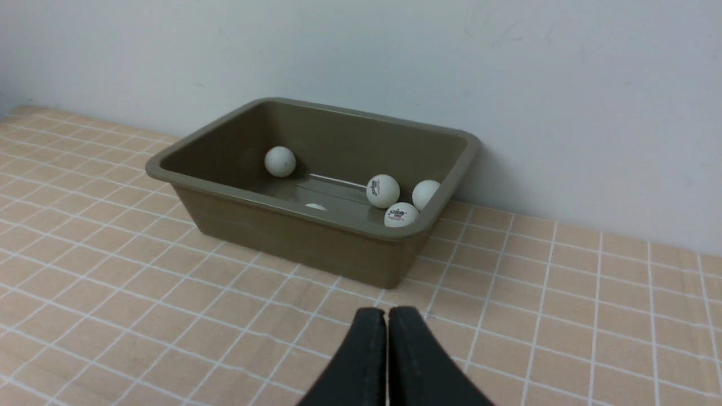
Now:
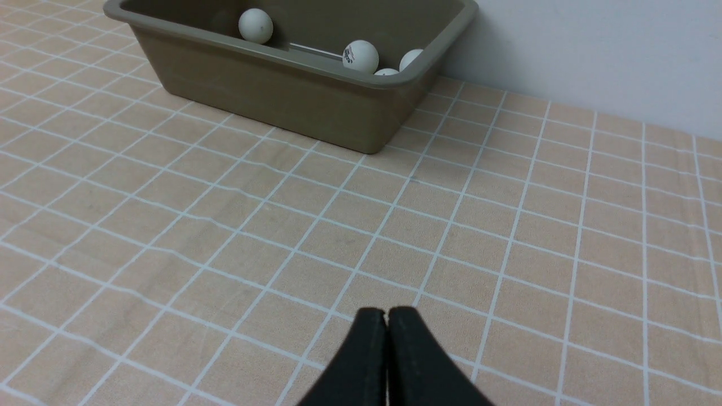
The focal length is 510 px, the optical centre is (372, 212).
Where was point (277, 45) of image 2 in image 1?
[299, 176]
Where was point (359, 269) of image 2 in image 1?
out of view
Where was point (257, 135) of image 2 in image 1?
[284, 273]
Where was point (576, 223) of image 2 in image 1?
[589, 359]
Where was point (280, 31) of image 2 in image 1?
[302, 163]
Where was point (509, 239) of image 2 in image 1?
[524, 379]
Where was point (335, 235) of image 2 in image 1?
hidden
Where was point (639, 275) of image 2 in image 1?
out of view
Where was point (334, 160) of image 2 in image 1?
[355, 298]
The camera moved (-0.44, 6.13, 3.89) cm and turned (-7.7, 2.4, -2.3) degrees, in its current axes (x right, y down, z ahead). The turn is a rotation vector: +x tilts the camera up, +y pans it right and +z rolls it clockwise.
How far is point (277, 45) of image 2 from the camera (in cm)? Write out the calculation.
In image 1: (299, 176)
Lens distortion: small
Without the rotation = (299, 176) rotated by (7.7, -2.4, 2.3) degrees = (278, 102)
Parallax in y = 102 − 45 = 57 px
Pixels from centre = 102 − 212 = -110 px
Depth = (focal length × move down − pixels from centre × move ahead) ÷ parallax = (510 × 6.13 − (-110) × 3.89) ÷ 57 = (3126.3 − (-427.9)) ÷ 57 = 3554.2 ÷ 57 = 62.4 cm
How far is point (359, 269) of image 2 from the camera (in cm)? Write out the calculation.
In image 1: out of view, so can't triangulate
Depth ≈ 36.2 cm
